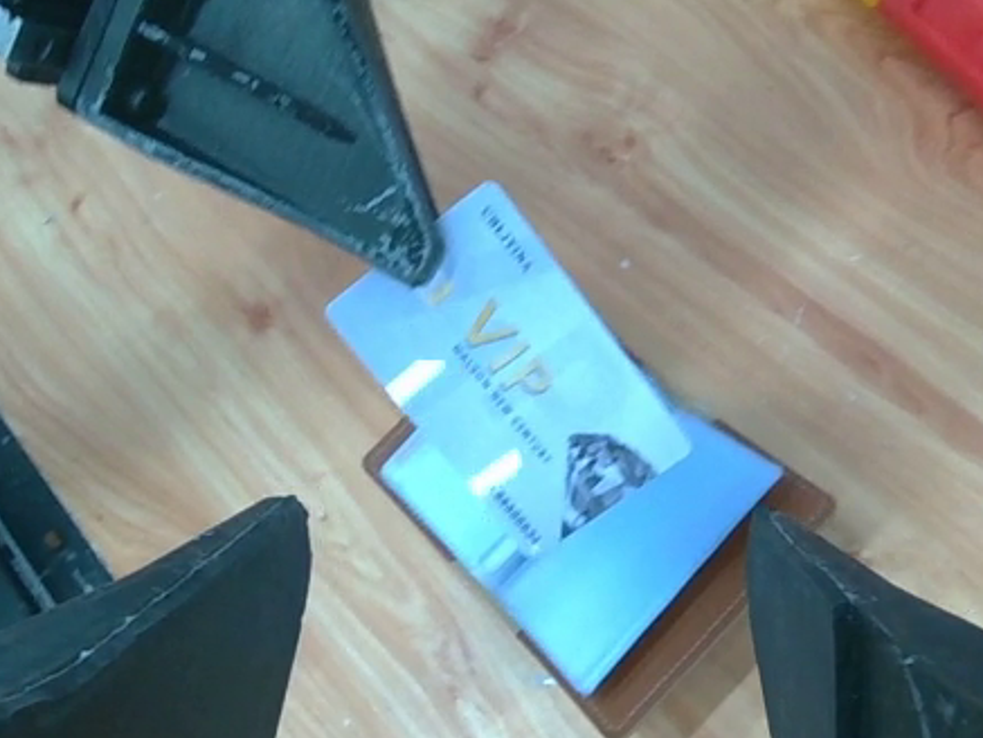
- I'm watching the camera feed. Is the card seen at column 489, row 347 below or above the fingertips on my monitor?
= above
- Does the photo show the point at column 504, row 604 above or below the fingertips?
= below
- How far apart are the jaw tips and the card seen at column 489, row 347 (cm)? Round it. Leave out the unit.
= 9
